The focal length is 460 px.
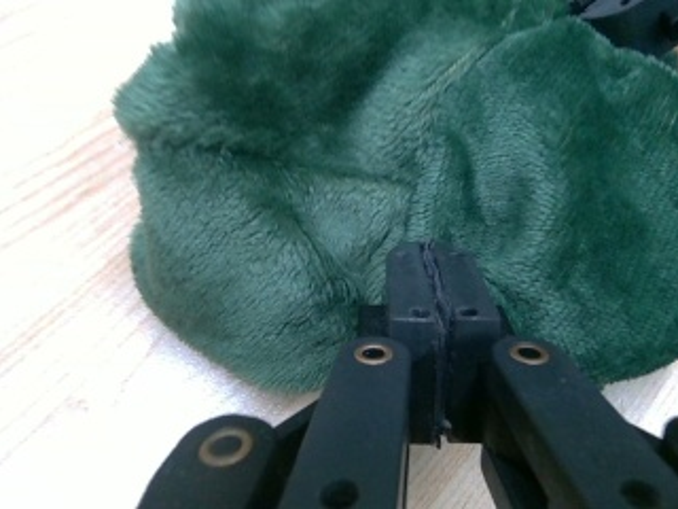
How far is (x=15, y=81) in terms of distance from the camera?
158 mm

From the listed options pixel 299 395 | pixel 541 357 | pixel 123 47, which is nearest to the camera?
pixel 541 357

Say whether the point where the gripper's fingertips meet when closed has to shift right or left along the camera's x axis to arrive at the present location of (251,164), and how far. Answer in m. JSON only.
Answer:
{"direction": "left", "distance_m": 0.041}

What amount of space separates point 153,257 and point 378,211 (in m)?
0.054

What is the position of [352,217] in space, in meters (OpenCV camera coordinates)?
(0.003, -0.008, 0.100)

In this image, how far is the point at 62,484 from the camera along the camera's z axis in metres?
0.115

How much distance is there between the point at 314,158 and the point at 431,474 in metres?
0.090

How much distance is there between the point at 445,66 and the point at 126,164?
0.333 ft

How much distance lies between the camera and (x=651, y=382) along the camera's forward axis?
134mm

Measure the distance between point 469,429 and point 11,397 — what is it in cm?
11.2

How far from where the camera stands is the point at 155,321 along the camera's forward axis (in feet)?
0.430

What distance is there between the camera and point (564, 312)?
0.088 meters

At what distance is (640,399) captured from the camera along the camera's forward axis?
133mm

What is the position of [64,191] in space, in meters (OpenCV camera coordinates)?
(-0.082, -0.019, 0.144)

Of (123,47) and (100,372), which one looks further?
(123,47)

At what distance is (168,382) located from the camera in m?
0.125

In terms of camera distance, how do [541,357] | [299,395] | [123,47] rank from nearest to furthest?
1. [541,357]
2. [299,395]
3. [123,47]

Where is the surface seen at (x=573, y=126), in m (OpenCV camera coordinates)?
(0.054, -0.030, 0.102)

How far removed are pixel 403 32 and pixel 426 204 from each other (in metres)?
0.052

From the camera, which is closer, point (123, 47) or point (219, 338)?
point (219, 338)

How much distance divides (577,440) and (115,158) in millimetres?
148

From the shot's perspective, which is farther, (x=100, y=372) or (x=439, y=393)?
(x=100, y=372)

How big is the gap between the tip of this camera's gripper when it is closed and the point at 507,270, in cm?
2.6

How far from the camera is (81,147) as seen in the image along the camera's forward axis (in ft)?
0.494

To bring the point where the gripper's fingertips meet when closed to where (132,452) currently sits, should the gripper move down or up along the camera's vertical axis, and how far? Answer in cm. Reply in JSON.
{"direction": "down", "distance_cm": 4.2}

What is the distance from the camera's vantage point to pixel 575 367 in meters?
0.065

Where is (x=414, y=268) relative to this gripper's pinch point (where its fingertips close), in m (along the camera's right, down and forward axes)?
(-0.004, -0.005, -0.023)
